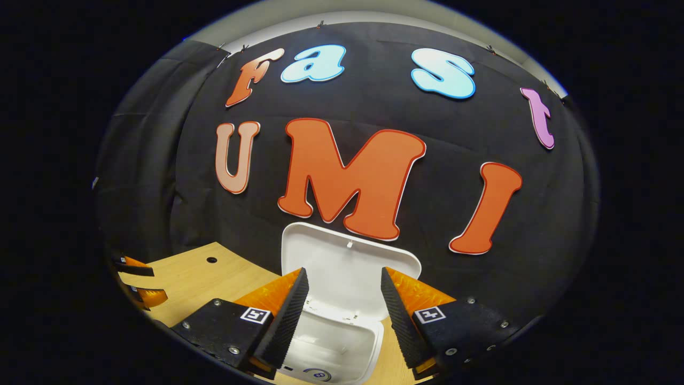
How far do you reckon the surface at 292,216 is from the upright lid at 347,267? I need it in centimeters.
30.7 cm
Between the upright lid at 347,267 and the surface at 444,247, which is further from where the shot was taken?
The surface at 444,247
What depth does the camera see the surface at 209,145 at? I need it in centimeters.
51.8 cm
